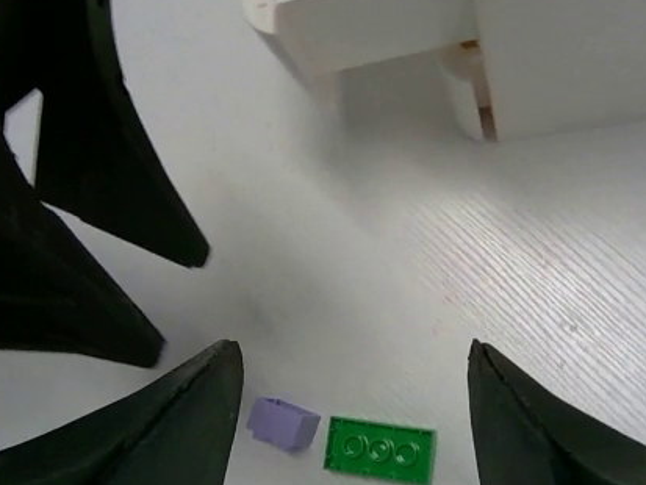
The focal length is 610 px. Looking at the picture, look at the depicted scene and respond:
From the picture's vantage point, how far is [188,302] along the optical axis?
0.431 metres

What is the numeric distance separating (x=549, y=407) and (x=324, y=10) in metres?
0.233

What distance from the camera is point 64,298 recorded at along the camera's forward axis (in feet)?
0.692

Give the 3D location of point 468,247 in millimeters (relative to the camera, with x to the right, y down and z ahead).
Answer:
(90, 3, 374)

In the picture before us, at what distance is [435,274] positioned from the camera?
0.377m

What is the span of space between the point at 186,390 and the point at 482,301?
280 millimetres

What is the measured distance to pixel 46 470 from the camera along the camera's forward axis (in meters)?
0.074

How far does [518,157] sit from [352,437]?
201 mm

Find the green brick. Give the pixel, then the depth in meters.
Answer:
(380, 451), 0.353 meters

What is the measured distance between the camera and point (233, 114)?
0.461m

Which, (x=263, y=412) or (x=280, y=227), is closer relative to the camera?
(x=263, y=412)

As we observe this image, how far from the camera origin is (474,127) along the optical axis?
380 millimetres

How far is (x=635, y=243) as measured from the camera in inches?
13.43

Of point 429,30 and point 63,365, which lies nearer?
point 429,30

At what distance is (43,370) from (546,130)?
1.268 ft

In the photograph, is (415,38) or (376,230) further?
(376,230)

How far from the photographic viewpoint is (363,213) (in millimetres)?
405

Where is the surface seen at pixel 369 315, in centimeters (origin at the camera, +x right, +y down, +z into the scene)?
(3.0, 4.6, 38.4)
